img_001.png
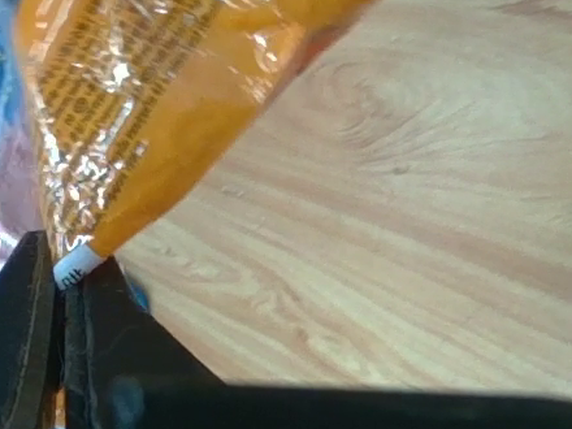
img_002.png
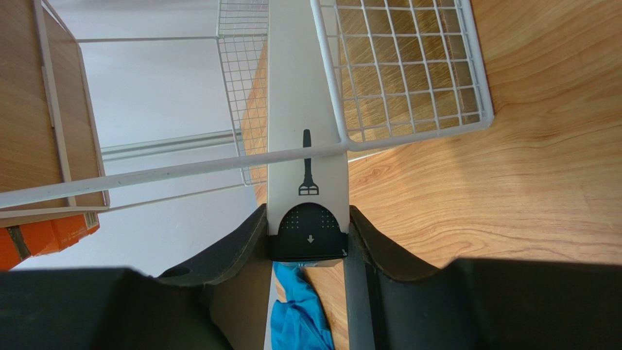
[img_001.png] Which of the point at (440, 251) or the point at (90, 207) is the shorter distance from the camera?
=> The point at (90, 207).
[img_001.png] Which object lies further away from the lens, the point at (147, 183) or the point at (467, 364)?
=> The point at (467, 364).
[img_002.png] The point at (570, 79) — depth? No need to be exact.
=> 12 cm.
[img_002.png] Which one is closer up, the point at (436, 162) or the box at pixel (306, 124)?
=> The box at pixel (306, 124).
